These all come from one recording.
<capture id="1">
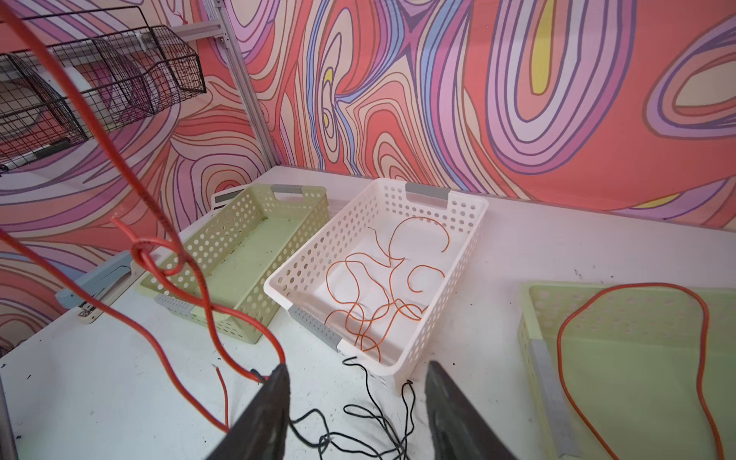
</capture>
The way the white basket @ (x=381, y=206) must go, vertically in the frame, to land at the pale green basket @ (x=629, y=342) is down.
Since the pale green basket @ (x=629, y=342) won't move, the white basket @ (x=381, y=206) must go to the right in the image to meet it.
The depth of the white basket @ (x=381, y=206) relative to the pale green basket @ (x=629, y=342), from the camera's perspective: farther.
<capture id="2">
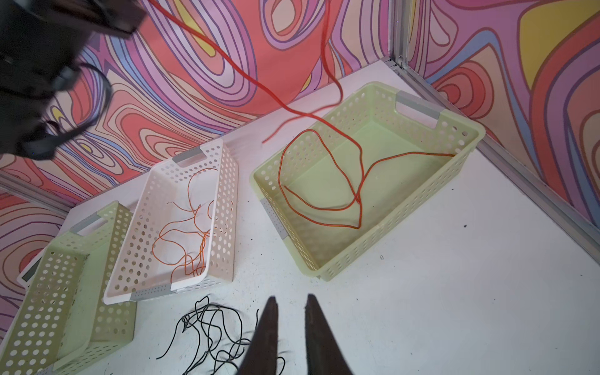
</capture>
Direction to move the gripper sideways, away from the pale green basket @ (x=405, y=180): left.
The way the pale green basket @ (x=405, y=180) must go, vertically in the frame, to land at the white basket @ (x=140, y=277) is down.
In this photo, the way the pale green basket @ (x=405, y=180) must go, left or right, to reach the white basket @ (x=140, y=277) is left.
